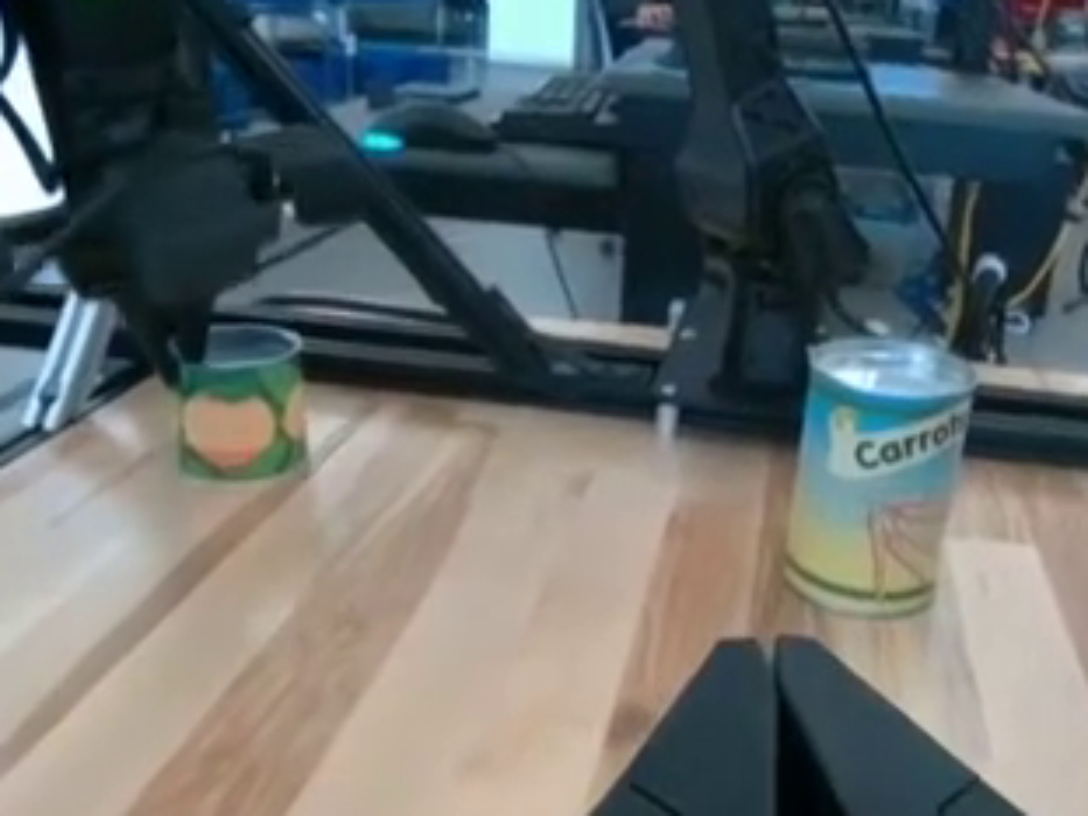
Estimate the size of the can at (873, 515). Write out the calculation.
Physical size ≈ 11.5 cm
Edge pixels: (859, 614), (898, 340)
Size in the image = √((898 - 859)² + (614 - 340)²) = 277 px
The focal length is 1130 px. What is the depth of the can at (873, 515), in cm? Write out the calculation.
Depth = focal length × physical size / size in the image = 1130 × 11.5 / 277 = 46.9 cm
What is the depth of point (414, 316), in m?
0.725
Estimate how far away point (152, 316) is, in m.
0.476
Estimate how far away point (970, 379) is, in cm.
45.1
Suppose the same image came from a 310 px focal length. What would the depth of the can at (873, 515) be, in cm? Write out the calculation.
Depth = focal length × physical size / size in the image = 310 × 11.5 / 277 = 12.9 cm
